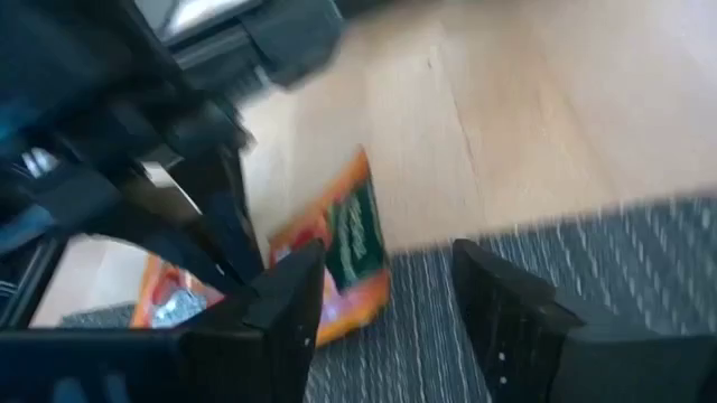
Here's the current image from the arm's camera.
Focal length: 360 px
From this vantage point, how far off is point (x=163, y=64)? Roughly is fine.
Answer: About 13 cm.
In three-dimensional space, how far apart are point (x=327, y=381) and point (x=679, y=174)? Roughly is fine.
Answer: About 14 cm.
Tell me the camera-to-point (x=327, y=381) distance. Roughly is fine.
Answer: About 13 cm.
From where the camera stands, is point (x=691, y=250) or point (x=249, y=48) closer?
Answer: Point (x=691, y=250).
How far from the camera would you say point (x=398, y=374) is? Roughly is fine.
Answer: About 13 cm.
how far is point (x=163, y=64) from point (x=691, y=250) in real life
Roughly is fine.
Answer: About 18 cm.
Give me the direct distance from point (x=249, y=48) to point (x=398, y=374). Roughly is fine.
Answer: About 13 cm.
